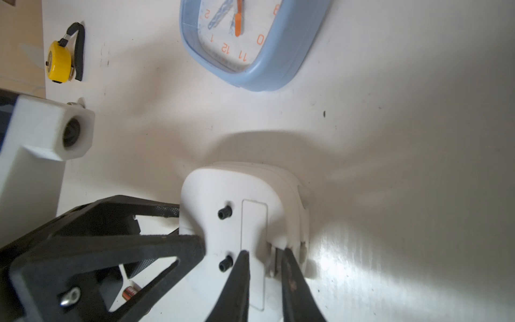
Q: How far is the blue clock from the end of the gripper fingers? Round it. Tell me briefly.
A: I'd put it at 10 centimeters.
